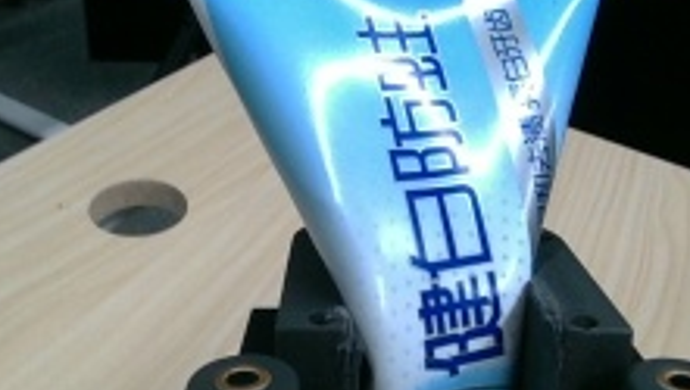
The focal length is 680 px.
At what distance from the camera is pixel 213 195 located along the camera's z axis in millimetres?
376

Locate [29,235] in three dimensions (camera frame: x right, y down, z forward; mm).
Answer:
(-152, 20, 330)

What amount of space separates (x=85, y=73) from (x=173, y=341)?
5.477 ft

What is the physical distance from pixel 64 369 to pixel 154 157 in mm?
156

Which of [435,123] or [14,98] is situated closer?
[435,123]

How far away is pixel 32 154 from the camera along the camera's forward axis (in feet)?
1.268

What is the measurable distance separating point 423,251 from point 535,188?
1.8 centimetres

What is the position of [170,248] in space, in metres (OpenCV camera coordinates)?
(-0.086, 0.026, 0.335)

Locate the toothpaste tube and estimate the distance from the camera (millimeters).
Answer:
(404,166), 84 millimeters

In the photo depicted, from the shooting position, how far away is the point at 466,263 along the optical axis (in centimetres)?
8.3

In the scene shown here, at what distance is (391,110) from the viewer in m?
0.086

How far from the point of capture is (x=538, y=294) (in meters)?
0.081

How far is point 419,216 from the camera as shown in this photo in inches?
3.27

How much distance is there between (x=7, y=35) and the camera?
75.54 inches

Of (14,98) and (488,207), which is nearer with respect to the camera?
(488,207)

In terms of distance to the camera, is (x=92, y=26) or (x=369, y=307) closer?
(x=369, y=307)

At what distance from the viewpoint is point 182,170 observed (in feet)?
1.280
